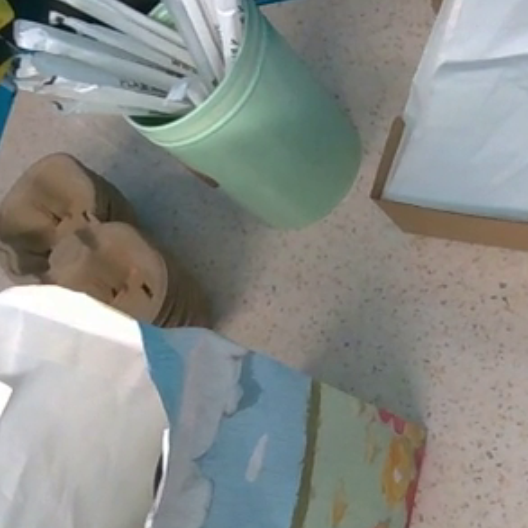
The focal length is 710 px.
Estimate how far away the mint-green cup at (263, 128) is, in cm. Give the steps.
Actual size ≈ 9.7 cm
Opposite edges: (215, 180), (313, 75)
Apparent size = sqrt((313 - 215)^2 + (180 - 75)^2) = 144 px
Depth = focal length * actual size / apparent size = 710 * 9.7 / 144 = 47.8 cm
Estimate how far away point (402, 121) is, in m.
0.464
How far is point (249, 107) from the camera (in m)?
0.427
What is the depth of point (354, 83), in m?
0.555
